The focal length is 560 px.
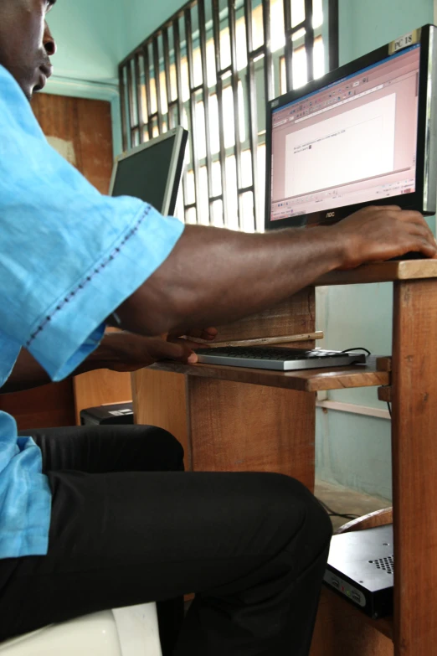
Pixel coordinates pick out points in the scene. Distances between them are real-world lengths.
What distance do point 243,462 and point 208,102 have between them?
2266 millimetres

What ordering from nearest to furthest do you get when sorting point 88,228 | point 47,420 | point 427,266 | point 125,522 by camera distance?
point 88,228, point 125,522, point 427,266, point 47,420

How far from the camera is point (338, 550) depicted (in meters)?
1.14

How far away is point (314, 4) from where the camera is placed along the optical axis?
7.48ft

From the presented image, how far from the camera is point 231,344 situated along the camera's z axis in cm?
123

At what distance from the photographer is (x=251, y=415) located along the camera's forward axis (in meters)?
1.40

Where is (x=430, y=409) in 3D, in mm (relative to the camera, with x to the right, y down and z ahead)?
(330, 126, 871)

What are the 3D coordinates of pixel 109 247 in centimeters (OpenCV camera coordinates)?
(-11, -8, 54)

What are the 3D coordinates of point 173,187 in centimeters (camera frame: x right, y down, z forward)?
(-13, -42, 168)

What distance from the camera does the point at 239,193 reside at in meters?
2.72

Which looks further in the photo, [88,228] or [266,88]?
[266,88]

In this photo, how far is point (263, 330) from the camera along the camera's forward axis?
1.30 metres

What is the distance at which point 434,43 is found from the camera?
3.18 ft

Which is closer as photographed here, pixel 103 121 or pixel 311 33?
pixel 311 33

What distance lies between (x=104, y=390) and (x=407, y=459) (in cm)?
200

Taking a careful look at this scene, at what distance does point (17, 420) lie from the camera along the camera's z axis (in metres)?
2.81

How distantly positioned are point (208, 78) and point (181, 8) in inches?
16.8

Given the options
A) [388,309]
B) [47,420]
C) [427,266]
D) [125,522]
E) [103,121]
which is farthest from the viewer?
[103,121]

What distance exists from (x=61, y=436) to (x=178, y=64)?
8.82 feet

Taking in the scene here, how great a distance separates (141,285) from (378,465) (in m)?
1.79

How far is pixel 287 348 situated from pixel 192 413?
32 cm

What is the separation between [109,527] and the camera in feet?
2.08

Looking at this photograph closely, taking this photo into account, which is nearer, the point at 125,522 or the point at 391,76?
the point at 125,522
